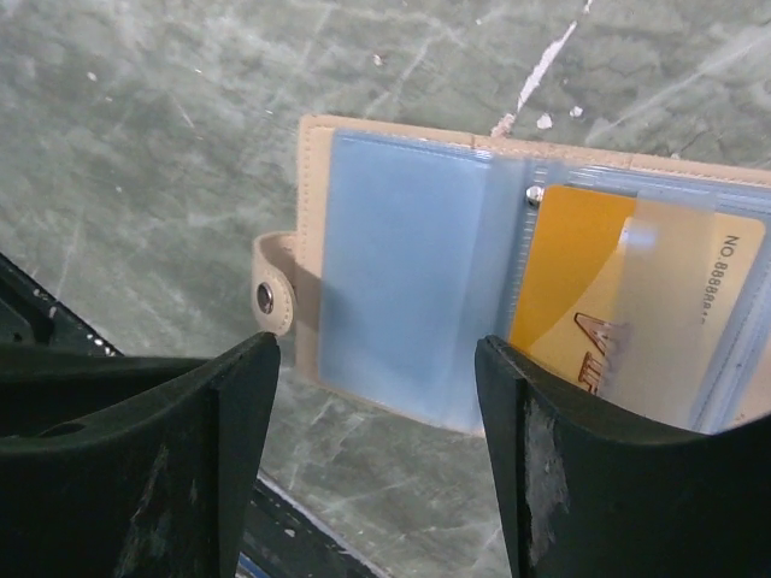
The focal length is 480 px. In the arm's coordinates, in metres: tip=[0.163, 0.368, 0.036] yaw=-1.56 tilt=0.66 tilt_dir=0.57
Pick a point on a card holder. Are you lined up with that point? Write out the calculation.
Card holder: pixel (398, 289)
Where the gripper would land if it went straight down: (402, 321)
Offset right in the image ~ -0.002 m
Offset up in the image ~ 0.012 m
Image right, in the arm's axes = (cos(yaw), sin(yaw)) = (cos(-1.56), sin(-1.56)) = (0.011, -1.000)
Image up, in the arm's axes = (-sin(yaw), cos(yaw)) = (1.000, 0.011)
Move = offset right * image right + offset up * image up = -0.002 * (0.011, -1.000) + 0.012 * (1.000, 0.011) = (0.012, 0.002) m
Target = tip + move = (0.163, 0.368) + (0.012, 0.002) = (0.175, 0.370) m
Length of the move = sqrt(0.012**2 + 0.002**2) = 0.012 m
Lined up (within 0.02 m)? 0.012 < 0.02, so yes
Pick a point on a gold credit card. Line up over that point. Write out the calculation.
Gold credit card: pixel (572, 283)
Where the gripper would land if it went straight down: (402, 321)
Offset right in the image ~ 0.053 m
Offset up in the image ~ 0.022 m
Image right, in the arm's axes = (cos(yaw), sin(yaw)) = (cos(-1.56), sin(-1.56)) = (0.011, -1.000)
Image up, in the arm's axes = (-sin(yaw), cos(yaw)) = (1.000, 0.011)
Move = offset right * image right + offset up * image up = 0.053 * (0.011, -1.000) + 0.022 * (1.000, 0.011) = (0.023, -0.053) m
Target = tip + move = (0.163, 0.368) + (0.023, -0.053) = (0.186, 0.315) m
Length of the move = sqrt(0.023**2 + (-0.053)**2) = 0.058 m
Lined up before moving (within 0.02 m)? 0.058 >= 0.02, so no
